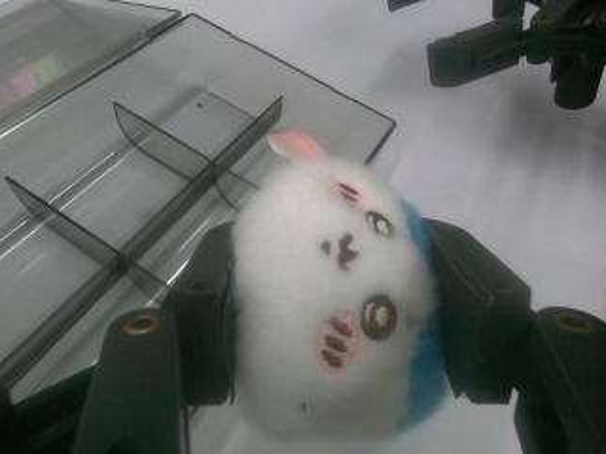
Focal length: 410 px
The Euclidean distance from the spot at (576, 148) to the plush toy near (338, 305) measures 11.9 inches.
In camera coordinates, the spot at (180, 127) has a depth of 9.0 inches.
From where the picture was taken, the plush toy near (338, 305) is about 2.6 inches away.
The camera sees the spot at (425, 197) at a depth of 9.4 inches.
